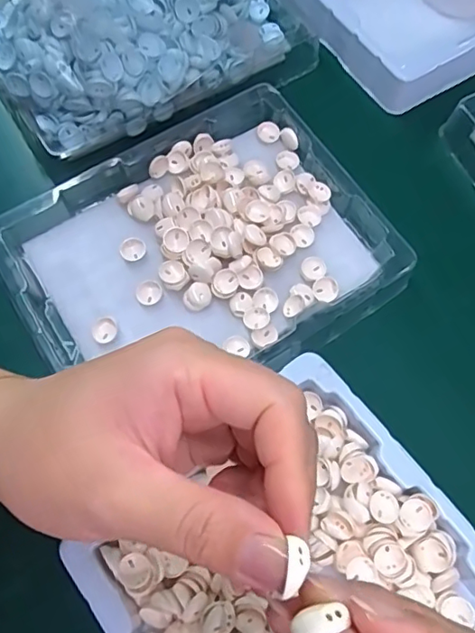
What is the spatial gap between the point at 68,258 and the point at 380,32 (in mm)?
287

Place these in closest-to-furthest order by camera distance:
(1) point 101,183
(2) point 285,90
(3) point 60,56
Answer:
(3) point 60,56 → (1) point 101,183 → (2) point 285,90

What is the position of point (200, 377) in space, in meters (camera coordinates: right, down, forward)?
(-0.011, 0.018, 0.159)

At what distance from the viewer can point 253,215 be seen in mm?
340

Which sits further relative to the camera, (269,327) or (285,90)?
(285,90)

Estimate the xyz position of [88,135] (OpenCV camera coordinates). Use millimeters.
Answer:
(-101, -123, 371)

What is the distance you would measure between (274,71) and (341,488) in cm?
30.6

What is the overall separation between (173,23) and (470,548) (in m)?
0.346

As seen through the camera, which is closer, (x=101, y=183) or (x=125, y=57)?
(x=125, y=57)

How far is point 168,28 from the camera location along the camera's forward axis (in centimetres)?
34.5

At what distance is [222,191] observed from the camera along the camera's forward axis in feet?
1.151

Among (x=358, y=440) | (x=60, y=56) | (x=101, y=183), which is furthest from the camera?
(x=101, y=183)

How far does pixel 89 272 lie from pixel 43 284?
2.9 centimetres

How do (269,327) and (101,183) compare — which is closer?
(269,327)

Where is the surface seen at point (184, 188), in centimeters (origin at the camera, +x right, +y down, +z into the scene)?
(-3.4, -8.2, 34.9)

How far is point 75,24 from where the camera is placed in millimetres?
317

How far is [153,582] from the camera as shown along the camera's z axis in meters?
0.267

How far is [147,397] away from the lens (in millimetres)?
159

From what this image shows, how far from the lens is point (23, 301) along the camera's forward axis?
32.0 cm

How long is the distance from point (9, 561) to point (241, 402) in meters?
0.212

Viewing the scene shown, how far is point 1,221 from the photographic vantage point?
1.094 feet

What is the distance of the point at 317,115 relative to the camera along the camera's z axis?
0.431 meters

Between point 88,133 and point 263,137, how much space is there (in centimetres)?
11.9
